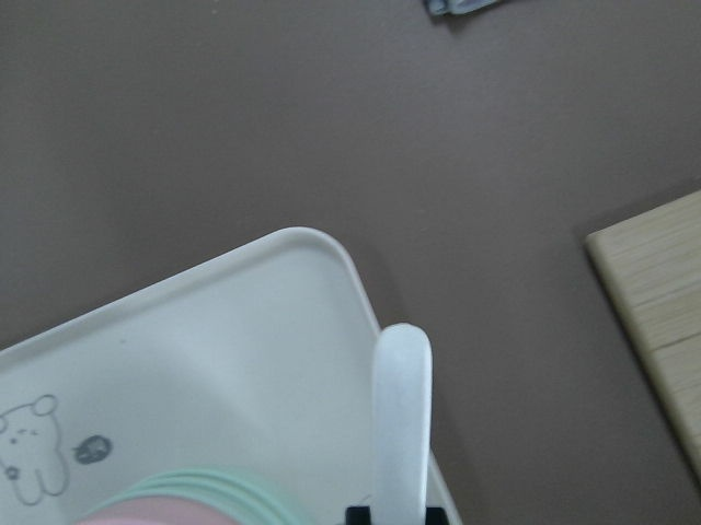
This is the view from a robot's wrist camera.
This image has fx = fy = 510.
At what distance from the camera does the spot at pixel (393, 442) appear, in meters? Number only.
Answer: 0.111
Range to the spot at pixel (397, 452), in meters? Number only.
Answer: 0.111
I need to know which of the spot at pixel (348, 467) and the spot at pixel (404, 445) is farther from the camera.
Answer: spot at pixel (348, 467)
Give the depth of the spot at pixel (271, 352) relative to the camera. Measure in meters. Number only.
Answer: 0.299
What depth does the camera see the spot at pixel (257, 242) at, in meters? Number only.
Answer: 0.302
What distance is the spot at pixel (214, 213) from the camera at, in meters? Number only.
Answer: 0.314
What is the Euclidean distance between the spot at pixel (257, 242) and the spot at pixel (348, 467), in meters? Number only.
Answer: 0.140
